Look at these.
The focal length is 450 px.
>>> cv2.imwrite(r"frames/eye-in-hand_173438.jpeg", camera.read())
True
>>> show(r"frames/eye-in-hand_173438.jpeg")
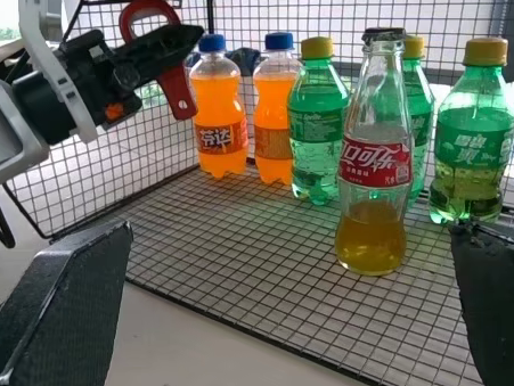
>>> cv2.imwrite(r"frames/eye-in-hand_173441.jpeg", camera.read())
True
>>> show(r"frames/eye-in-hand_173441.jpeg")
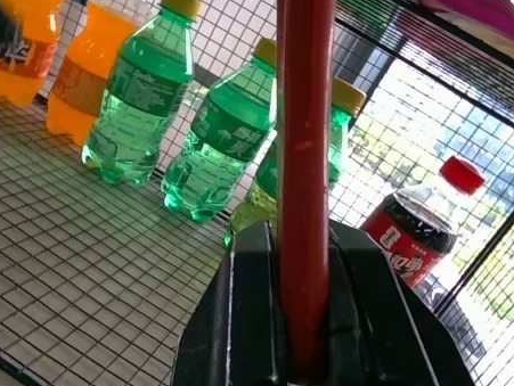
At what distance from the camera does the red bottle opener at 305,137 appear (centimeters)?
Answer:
6.5 cm
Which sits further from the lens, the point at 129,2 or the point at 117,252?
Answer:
The point at 129,2
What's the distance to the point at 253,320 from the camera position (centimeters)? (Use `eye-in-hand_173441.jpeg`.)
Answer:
6.3 cm
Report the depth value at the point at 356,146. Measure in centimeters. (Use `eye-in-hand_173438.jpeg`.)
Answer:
30.9 cm
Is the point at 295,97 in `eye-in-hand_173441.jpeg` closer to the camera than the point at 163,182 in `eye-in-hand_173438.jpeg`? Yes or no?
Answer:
Yes
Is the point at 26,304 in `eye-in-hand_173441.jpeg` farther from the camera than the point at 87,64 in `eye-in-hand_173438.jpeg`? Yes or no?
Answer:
No
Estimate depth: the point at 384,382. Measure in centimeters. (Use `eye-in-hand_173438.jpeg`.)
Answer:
25.3 cm
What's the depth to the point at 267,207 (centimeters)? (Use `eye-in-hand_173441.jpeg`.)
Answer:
33.0 cm
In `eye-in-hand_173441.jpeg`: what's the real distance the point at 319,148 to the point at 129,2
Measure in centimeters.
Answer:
34.4 cm
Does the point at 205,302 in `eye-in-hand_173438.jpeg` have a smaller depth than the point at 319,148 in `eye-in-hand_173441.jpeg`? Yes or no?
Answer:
No
